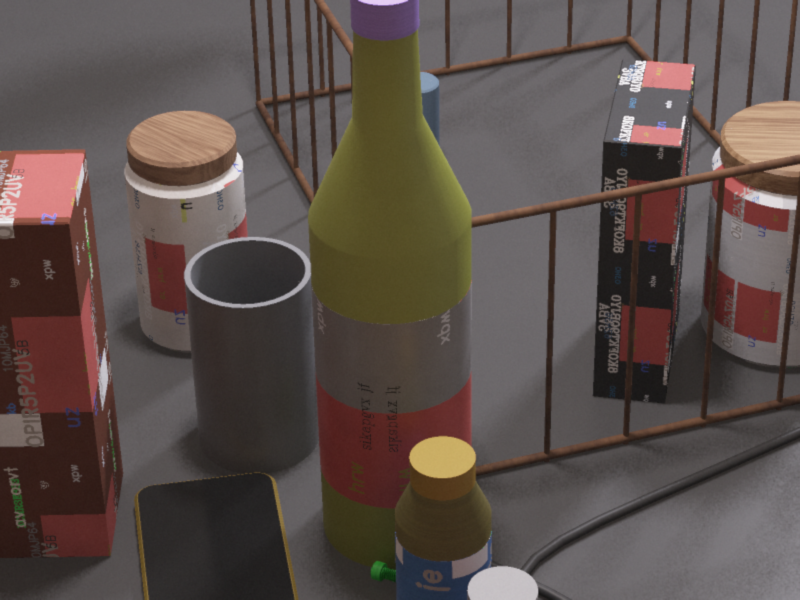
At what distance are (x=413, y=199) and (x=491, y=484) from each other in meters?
0.219

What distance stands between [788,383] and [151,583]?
1.234ft

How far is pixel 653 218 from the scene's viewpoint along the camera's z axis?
1.112m

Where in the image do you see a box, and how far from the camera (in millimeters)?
(631, 161), 1095 millimeters

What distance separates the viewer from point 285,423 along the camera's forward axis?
3.679ft

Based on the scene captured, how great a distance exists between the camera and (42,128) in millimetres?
1440

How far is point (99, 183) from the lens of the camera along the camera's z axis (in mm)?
1380

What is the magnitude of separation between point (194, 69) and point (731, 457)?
548mm

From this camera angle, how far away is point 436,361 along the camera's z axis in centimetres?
100.5

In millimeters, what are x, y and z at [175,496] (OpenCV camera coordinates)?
(-116, 101, 1108)

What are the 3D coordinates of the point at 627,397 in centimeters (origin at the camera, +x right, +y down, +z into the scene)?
(12.0, 5.1, 113.2)

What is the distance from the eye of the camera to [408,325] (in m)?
0.987

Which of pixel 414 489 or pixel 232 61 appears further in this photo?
pixel 232 61

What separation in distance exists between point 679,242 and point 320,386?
24.0 centimetres

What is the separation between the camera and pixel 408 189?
3.150 ft

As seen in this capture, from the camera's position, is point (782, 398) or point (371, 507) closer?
point (371, 507)

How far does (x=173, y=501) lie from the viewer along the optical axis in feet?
3.624

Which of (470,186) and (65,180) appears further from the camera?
(470,186)
